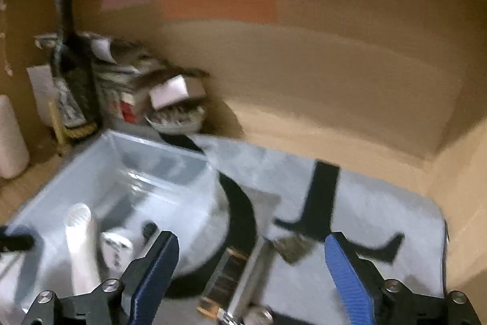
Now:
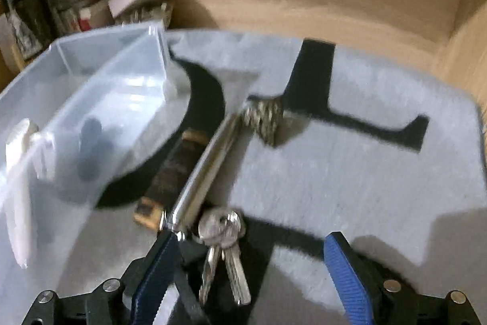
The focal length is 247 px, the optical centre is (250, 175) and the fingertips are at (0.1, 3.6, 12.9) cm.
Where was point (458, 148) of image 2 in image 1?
[423, 258]
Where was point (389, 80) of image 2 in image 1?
[378, 202]
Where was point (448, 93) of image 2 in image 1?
[423, 210]
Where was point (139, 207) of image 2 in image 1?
[200, 302]
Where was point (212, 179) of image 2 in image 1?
[253, 286]
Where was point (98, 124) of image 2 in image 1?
[155, 227]
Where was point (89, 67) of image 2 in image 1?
[140, 166]
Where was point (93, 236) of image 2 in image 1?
[162, 319]
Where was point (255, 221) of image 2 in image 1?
[279, 315]
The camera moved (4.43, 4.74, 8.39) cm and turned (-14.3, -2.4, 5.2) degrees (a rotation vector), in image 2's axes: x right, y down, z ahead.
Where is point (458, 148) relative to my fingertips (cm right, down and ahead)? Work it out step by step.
Match in image 1: (423, 258)
Lens distortion: too large to triangulate
Estimated depth ~ 17.1 cm
Right of the camera ~ 19.6 cm
Down from the camera ~ -2.5 cm
Offset = (right, down, depth) - fingertips = (19.6, -2.5, 17.1) - (0.1, 3.6, 12.9) = (19.5, -6.1, 4.2) cm
Would the fingertips close on that exact spot? no
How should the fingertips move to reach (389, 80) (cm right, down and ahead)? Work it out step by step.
Match in image 1: (378, 202)
Lens distortion: too large to triangulate
Estimated depth ~ 22.3 cm
Right of the camera ~ 15.0 cm
Down from the camera ~ -10.2 cm
Offset = (right, down, depth) - fingertips = (15.0, -10.2, 22.3) - (0.1, 3.6, 12.9) = (14.9, -13.8, 9.4) cm
Would the fingertips close on that exact spot? no
